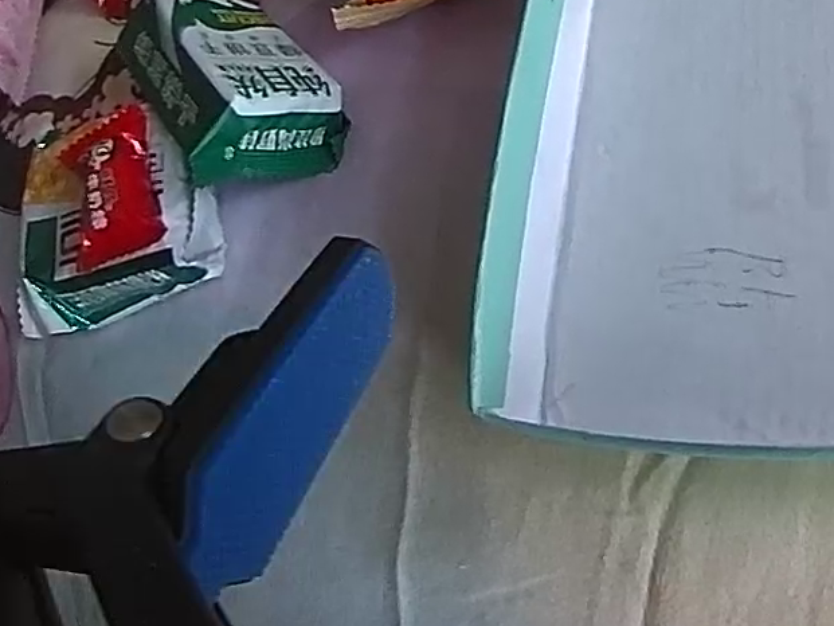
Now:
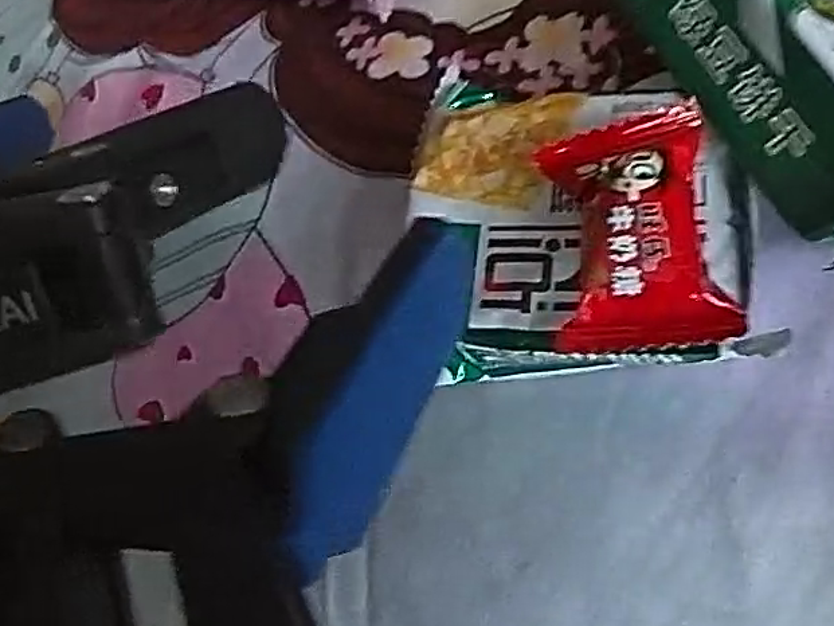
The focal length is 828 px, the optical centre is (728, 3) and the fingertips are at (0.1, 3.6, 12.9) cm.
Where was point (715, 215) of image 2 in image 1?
[171, 175]
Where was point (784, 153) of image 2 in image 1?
[187, 123]
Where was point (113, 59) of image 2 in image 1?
out of view
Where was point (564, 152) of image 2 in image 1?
[70, 151]
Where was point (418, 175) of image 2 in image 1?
[25, 195]
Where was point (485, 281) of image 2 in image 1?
[61, 249]
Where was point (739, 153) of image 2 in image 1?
[172, 131]
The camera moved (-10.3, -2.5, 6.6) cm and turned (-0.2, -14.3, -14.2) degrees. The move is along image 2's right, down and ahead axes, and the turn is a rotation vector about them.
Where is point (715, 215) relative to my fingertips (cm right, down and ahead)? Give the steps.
Match in image 1: (171, 175)
Lens distortion: too large to triangulate
Estimated depth ≈ 13.8 cm
Right of the camera = (x − centre x) × depth / focal length = (715 − 728) × 13.8 / 828 = -0.2 cm
Down from the camera = (y − centre y) × depth / focal length = (215 − 3) × 13.8 / 828 = 3.5 cm
Offset = (right, down, depth) − fingertips = (-0.2, 3.5, 13.8) − (0.1, 3.6, 12.9) = (-0.3, -0.1, 0.9) cm
Would closing now pinch that exact spot? maybe
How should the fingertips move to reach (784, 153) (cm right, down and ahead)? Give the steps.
Match in image 1: (187, 123)
Lens distortion: too large to triangulate
Estimated depth ≈ 13.9 cm
Right of the camera = (x − centre x) × depth / focal length = (784 − 728) × 13.9 / 828 = 0.9 cm
Down from the camera = (y − centre y) × depth / focal length = (153 − 3) × 13.9 / 828 = 2.5 cm
Offset = (right, down, depth) − fingertips = (0.9, 2.5, 13.9) − (0.1, 3.6, 12.9) = (0.8, -1.1, 1.0) cm
Would closing now pinch that exact spot? maybe
